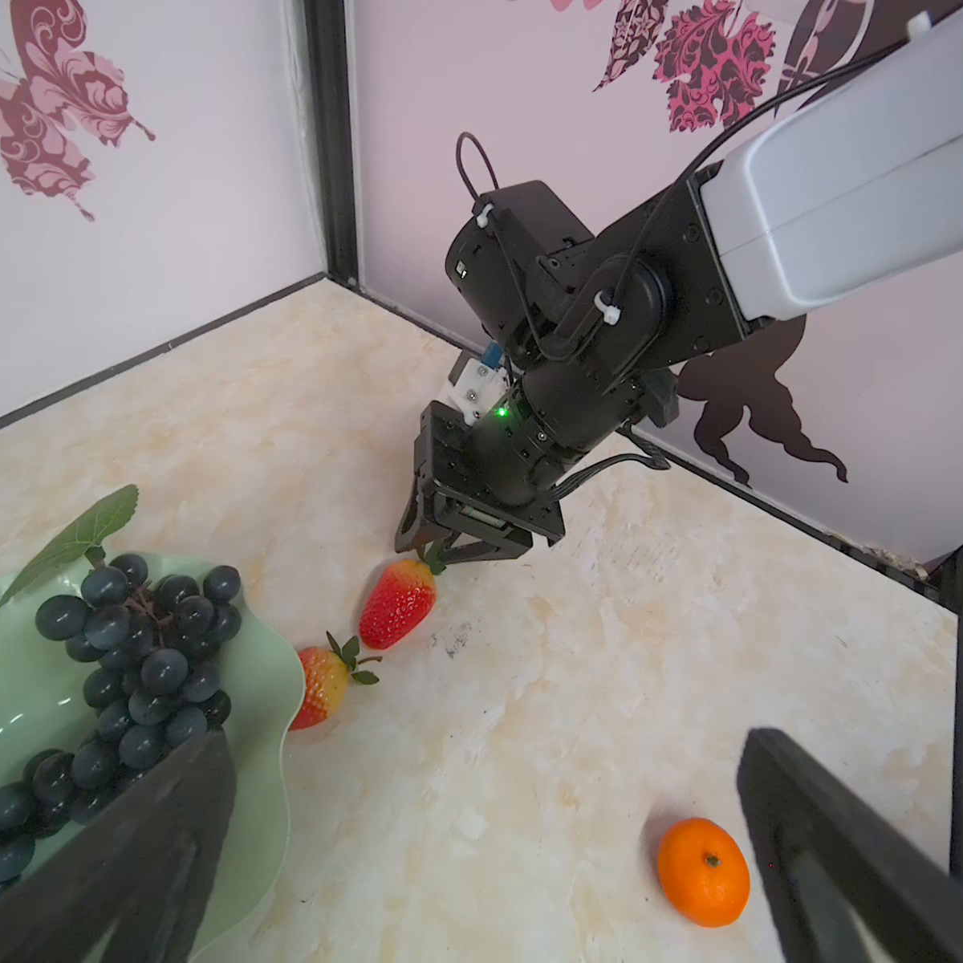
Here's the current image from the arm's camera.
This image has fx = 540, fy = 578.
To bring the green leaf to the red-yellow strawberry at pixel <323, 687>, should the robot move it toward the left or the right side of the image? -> right
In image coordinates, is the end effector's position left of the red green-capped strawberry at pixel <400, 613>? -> no
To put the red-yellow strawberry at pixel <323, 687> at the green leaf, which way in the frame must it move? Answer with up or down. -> up
